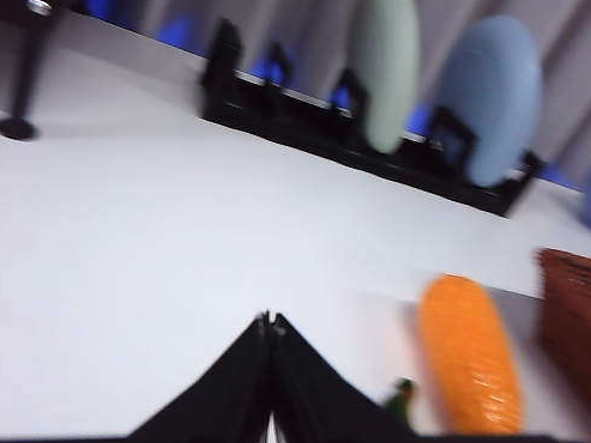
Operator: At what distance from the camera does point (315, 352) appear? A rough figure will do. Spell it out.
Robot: eleven centimetres
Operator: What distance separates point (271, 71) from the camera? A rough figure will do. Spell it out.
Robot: sixty-two centimetres
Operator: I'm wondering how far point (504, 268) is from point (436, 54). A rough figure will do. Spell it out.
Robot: thirty-six centimetres
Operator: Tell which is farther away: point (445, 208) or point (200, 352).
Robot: point (445, 208)
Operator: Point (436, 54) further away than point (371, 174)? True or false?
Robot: true
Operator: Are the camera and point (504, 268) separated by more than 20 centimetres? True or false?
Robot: true
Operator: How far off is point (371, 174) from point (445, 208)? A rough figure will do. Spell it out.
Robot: nine centimetres
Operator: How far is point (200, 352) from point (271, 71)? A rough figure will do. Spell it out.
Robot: forty-two centimetres
